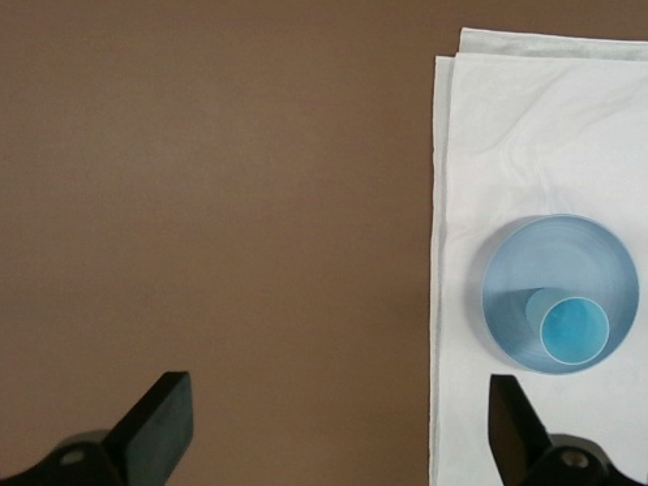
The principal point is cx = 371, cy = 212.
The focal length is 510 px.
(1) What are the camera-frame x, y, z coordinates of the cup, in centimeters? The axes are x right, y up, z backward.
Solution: [23.3, -13.1, -59.5]
